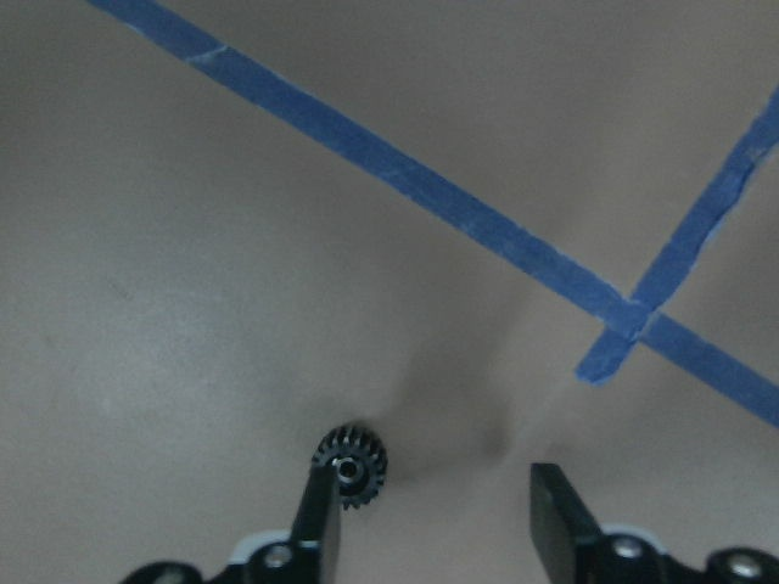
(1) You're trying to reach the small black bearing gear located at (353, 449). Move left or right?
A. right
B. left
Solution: B.
